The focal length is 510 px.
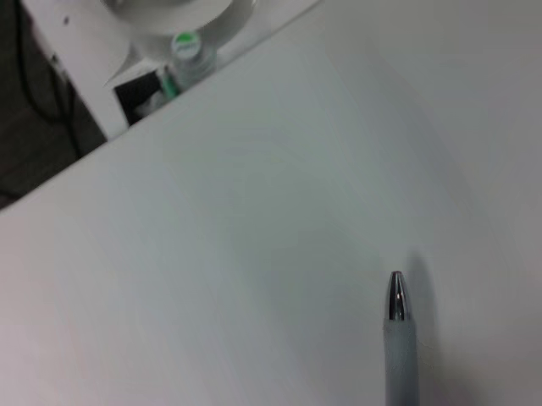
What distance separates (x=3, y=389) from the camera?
0.197 metres

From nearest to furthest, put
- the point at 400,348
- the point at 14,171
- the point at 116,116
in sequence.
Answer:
the point at 400,348, the point at 116,116, the point at 14,171

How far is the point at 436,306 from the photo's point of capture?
19.5cm

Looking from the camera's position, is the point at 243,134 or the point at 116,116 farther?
the point at 116,116

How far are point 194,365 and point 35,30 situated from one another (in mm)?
773

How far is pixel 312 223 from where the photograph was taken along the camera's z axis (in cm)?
19.8

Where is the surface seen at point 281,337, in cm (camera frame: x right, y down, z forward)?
(0.2, 5.1, 19.6)

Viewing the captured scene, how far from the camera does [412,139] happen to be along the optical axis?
0.199 metres

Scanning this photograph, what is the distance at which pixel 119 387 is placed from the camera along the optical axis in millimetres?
196

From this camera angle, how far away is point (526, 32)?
0.199m

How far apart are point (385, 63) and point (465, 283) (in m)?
0.090

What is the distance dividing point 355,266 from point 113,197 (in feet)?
0.319

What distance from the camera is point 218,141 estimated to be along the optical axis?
200 millimetres

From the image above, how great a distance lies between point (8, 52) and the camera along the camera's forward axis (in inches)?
40.70

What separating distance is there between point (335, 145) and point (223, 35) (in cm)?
53.4

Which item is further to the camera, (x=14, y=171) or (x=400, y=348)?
(x=14, y=171)

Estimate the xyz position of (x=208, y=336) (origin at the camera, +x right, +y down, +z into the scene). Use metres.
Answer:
(-0.026, 0.050, 0.196)

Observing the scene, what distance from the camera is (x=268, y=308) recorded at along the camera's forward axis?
197mm

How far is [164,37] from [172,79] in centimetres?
5.1

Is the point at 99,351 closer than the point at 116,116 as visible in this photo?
Yes

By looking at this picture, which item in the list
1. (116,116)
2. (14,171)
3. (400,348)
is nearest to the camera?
(400,348)

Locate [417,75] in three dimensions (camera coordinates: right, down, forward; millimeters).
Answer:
(55, -50, 200)

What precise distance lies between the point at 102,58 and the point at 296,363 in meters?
0.645
